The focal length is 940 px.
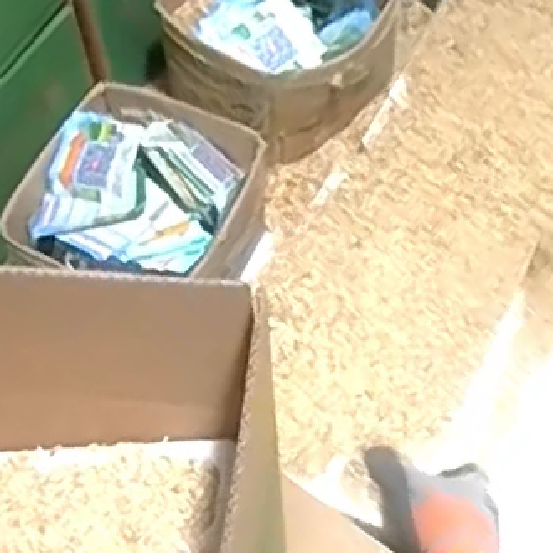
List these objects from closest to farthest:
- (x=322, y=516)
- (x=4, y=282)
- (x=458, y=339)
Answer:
1. (x=4, y=282)
2. (x=322, y=516)
3. (x=458, y=339)

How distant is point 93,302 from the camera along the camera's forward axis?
45.6 cm

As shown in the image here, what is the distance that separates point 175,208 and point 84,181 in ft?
0.240

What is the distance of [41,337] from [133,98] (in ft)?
1.177

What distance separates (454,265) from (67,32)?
1.209 ft

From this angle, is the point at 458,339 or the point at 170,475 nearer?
the point at 170,475

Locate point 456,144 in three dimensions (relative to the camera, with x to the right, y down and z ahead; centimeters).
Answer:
(15.3, -11.0, 81.6)

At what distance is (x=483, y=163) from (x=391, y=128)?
85 mm

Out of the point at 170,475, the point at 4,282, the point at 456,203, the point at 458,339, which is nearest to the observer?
the point at 4,282

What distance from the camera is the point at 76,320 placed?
47.0 cm

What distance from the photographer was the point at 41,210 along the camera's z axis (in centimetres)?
74.5

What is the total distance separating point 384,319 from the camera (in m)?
0.720

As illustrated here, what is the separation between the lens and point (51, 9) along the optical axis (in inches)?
30.16

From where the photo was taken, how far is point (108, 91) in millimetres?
793

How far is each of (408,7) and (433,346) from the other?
0.432 meters

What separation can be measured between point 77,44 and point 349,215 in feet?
0.882

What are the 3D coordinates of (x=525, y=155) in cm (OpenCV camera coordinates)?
(21.0, -10.1, 81.0)

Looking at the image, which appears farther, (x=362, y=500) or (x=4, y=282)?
(x=362, y=500)

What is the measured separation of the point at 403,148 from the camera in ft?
2.682

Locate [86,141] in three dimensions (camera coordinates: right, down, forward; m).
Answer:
(-0.149, -0.104, 0.747)

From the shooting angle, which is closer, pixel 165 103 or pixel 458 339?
pixel 458 339

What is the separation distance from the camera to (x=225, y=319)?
44.7cm

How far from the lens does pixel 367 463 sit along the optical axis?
0.659 metres
